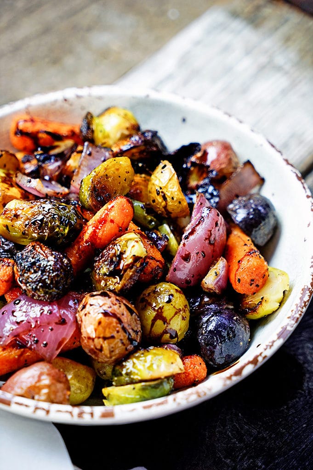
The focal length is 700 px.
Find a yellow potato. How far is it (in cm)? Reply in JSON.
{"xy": [167, 192], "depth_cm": 41.2}
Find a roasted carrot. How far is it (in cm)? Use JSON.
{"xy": [100, 231], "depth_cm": 38.6}
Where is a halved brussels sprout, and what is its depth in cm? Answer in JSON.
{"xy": [147, 366], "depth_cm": 35.3}
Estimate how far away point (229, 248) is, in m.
0.42
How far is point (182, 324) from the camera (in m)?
0.38
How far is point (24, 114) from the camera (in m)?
0.49
